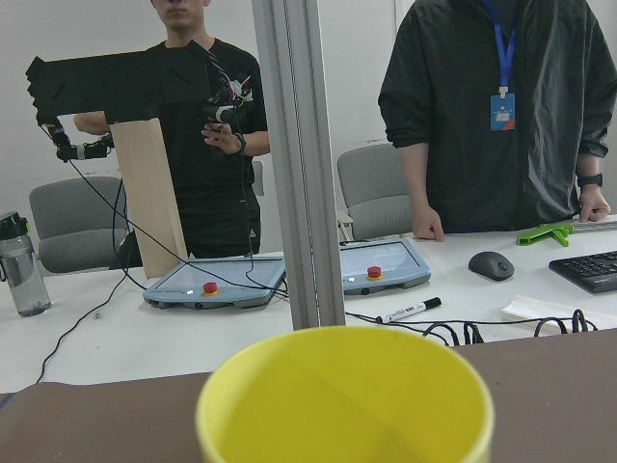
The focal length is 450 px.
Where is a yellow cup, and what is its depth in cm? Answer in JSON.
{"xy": [339, 394], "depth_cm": 15.1}
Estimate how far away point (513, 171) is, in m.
1.13
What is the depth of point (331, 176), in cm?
46.6
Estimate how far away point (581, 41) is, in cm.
111.0
